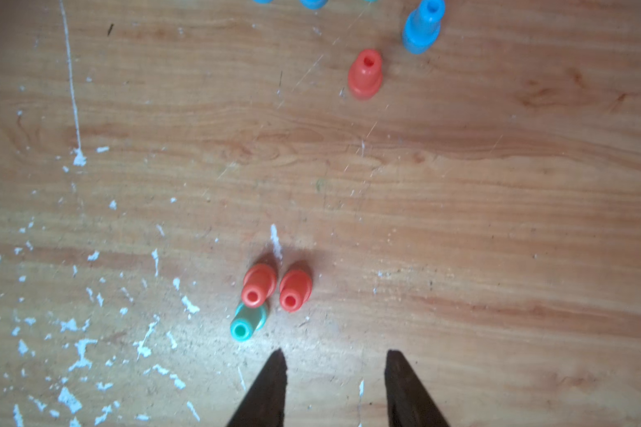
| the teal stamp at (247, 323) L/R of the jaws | left |
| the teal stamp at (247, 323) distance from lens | 20.3 cm |
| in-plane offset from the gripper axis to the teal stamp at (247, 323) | 6.7 cm to the left, 7.2 cm down |
